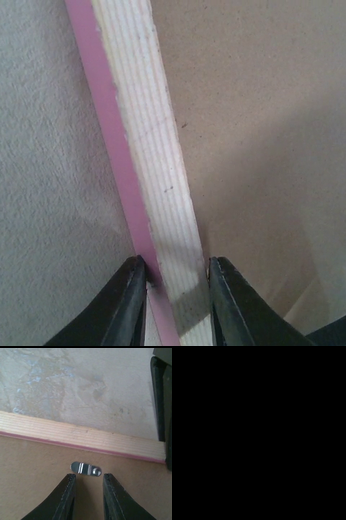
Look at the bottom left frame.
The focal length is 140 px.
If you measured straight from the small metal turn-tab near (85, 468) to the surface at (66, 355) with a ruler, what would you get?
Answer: ~0.120 m.
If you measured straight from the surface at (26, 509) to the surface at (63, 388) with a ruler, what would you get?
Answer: ~0.104 m.
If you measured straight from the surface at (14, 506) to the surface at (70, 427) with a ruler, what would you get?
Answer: ~0.069 m.
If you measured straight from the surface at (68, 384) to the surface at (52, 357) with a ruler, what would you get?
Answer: ~0.037 m.
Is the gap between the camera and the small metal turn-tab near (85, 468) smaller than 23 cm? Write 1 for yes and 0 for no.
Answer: 1
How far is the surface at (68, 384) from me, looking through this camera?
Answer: ~0.138 m.
